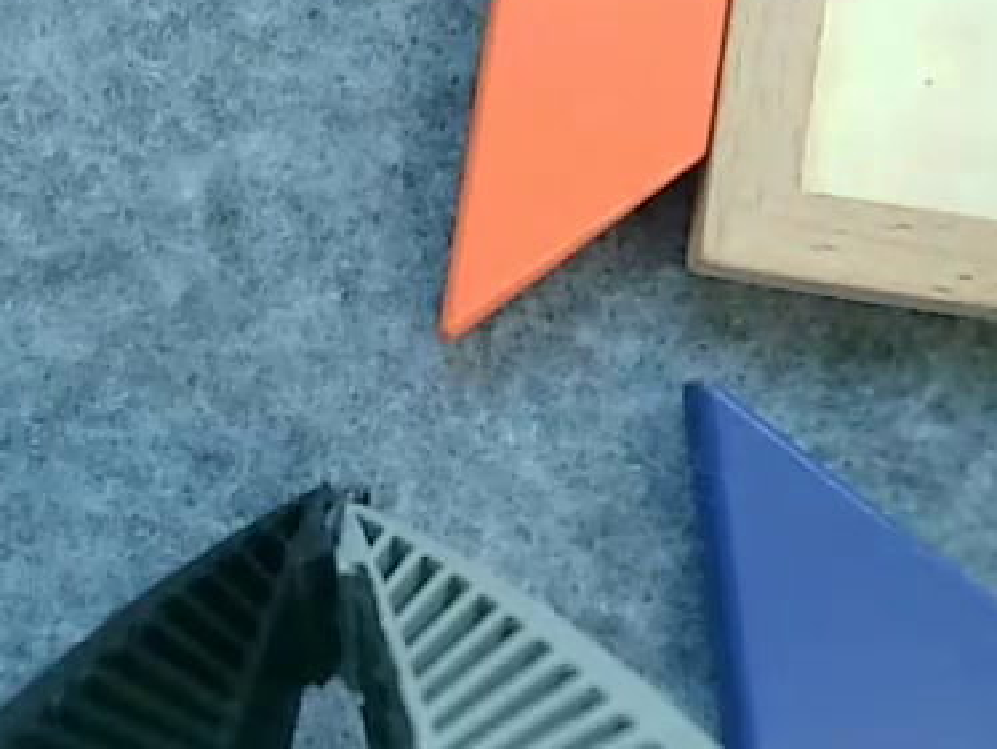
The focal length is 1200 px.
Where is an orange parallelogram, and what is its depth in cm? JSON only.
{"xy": [603, 43], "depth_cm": 12.5}
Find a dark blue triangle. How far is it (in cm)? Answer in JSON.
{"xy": [889, 691], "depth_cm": 12.0}
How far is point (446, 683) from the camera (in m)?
0.09
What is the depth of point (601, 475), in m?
0.13
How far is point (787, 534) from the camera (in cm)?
12.2
